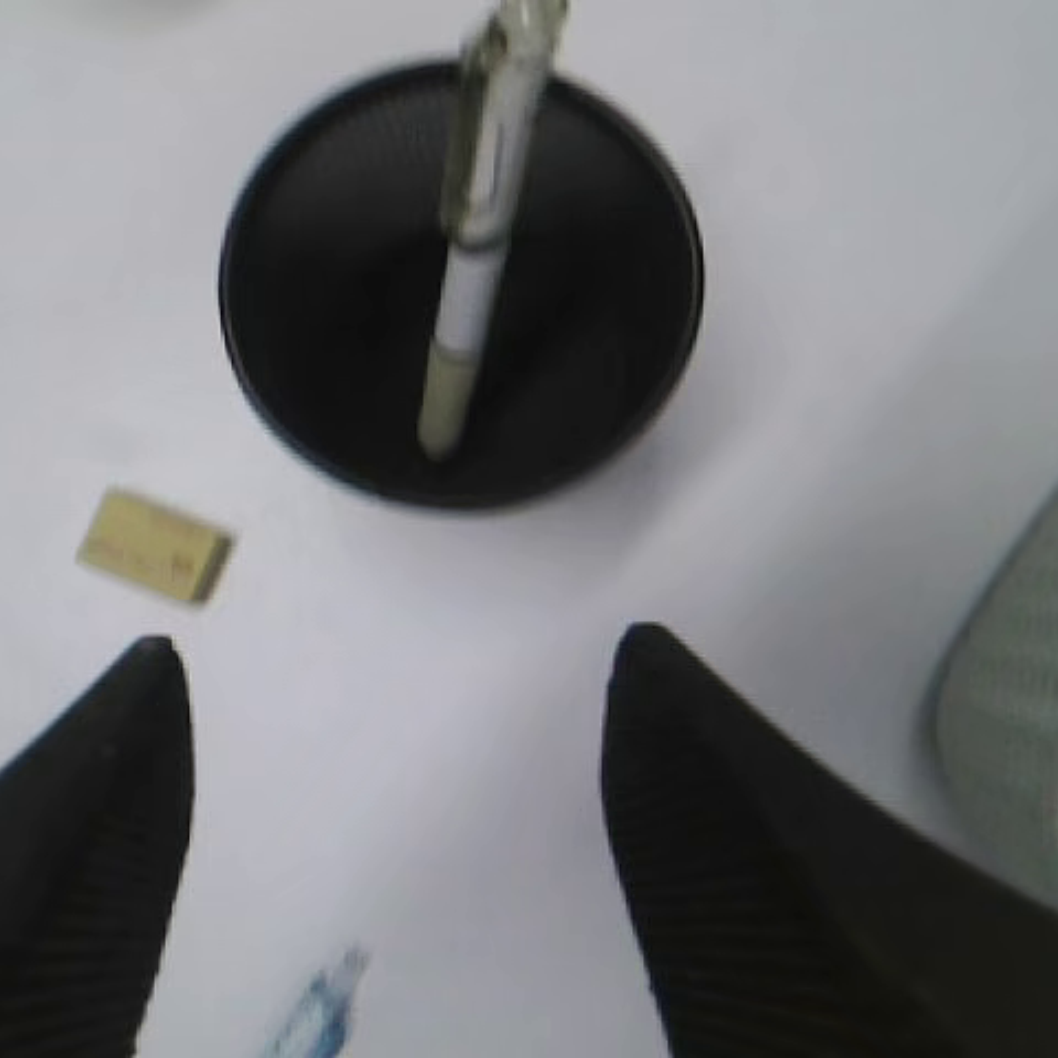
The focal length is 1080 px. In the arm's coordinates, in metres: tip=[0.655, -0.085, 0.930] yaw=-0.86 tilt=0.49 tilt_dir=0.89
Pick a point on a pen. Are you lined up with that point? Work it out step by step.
Pen: at (505, 65)
Spot straight below the gripper: (443, 619)
Error right in the image ≈ 0.013 m
Error up in the image ≈ 0.095 m
Image right, in the arm's axes = (cos(yaw), sin(yaw)) = (cos(-0.86), sin(-0.86)) = (0.652, -0.758)
Image up, in the arm's axes = (-sin(yaw), cos(yaw)) = (0.758, 0.652)
Move = error right × image right + error up × image up = 0.013 × (0.652, -0.758) + 0.095 × (0.758, 0.652) = (0.080, 0.052) m
Goal = tip + move = (0.655, -0.085) + (0.080, 0.052) = (0.735, -0.033) m
Distance to move = √(0.080² + 0.052²) = 0.095 m
Lined up (within 0.02 m)? 0.095 ≥ 0.02, so no
